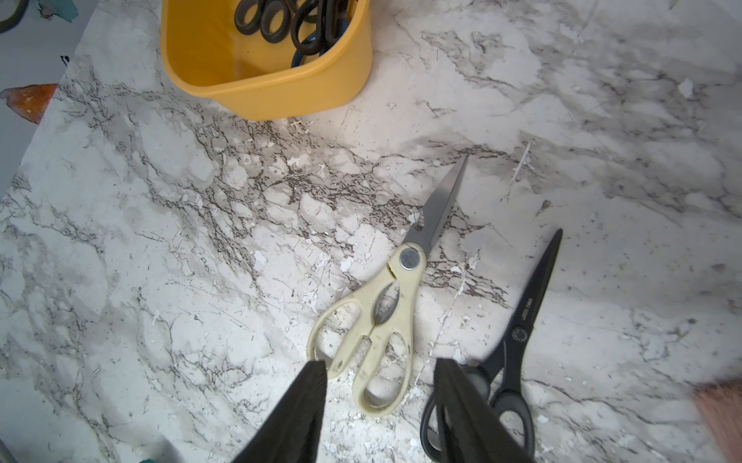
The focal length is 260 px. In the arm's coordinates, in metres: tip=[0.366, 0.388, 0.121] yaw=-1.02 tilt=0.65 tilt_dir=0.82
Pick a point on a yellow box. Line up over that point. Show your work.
Yellow box: at (228, 66)
Where the gripper would land: (397, 327)
Error right in the picture ≈ -0.158 m
Error up in the picture ≈ 0.214 m
Picture right, in the arm's axes = (cos(yaw), sin(yaw)) = (cos(-1.02), sin(-1.02)) = (0.523, -0.852)
Picture up, in the arm's axes = (-sin(yaw), cos(yaw)) = (0.852, 0.523)
Move = error right × picture right + error up × picture up = -0.158 × (0.523, -0.852) + 0.214 × (0.852, 0.523) = (0.100, 0.247) m
New position = tip + move = (0.366, 0.388) + (0.100, 0.247) = (0.466, 0.635) m
Distance to move = √(0.100² + 0.247²) = 0.266 m
Already lined up (within 0.02 m)? 0.266 ≥ 0.02, so no
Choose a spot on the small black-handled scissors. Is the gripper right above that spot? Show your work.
Small black-handled scissors: at (506, 359)
Where the gripper would land: (397, 327)
Error right in the picture ≈ 0.073 m
Error up in the picture ≈ -0.017 m
Picture right, in the arm's axes = (cos(yaw), sin(yaw)) = (cos(-1.02), sin(-1.02)) = (0.523, -0.852)
Picture up, in the arm's axes = (-sin(yaw), cos(yaw)) = (0.852, 0.523)
Move = error right × picture right + error up × picture up = 0.073 × (0.523, -0.852) + (-0.017) × (0.852, 0.523) = (0.024, -0.071) m
New position = tip + move = (0.366, 0.388) + (0.024, -0.071) = (0.390, 0.317) m
Distance to move = √(0.024² + (-0.071)²) = 0.075 m
Lined up (within 0.02 m)? 0.075 ≥ 0.02, so no
